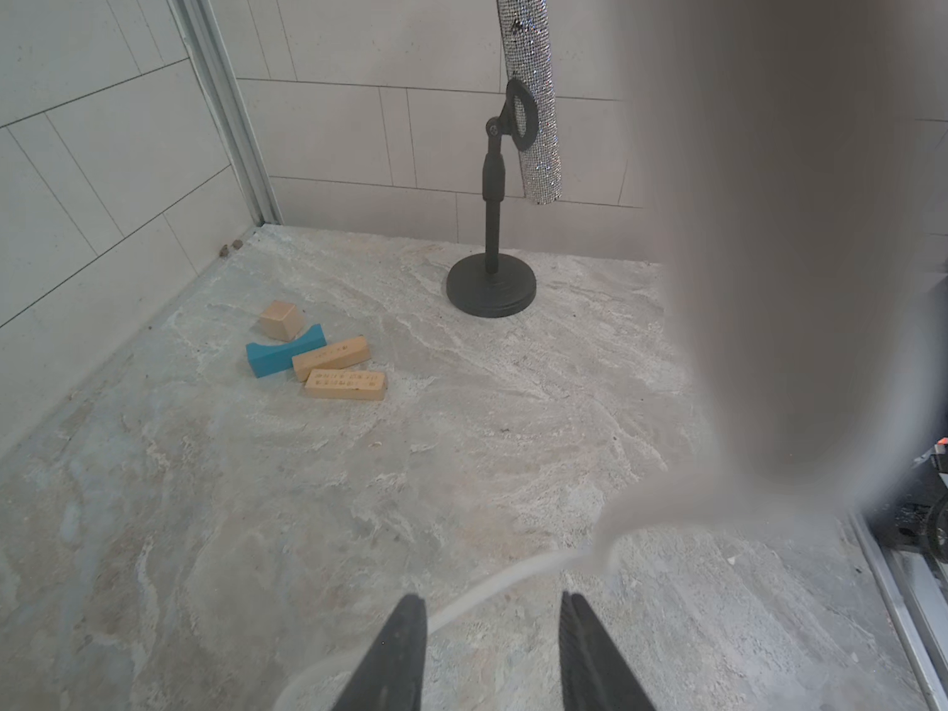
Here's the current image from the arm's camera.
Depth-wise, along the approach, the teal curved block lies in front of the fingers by 32.1 cm.
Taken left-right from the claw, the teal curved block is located 22.6 cm to the left.
